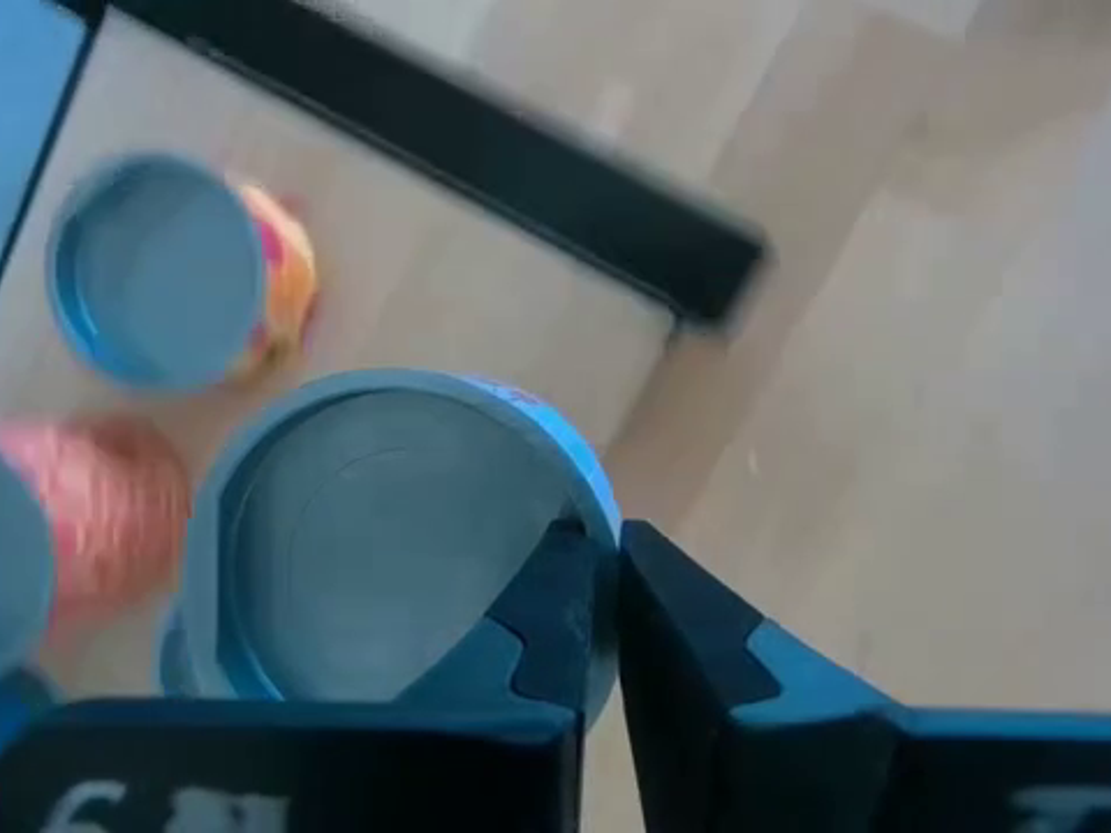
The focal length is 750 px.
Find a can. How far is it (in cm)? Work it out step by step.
Location: (179, 251)
Edge pixels: (49, 270), (313, 270)
Size in pixels = 313 − 49 = 264 px
True size ≈ 6.9 cm
Depth = focal length × true size ÷ size in pixels = 750 × 6.9 ÷ 264 = 19.6 cm
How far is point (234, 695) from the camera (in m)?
0.115
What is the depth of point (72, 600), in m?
0.193
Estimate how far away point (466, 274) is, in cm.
21.6
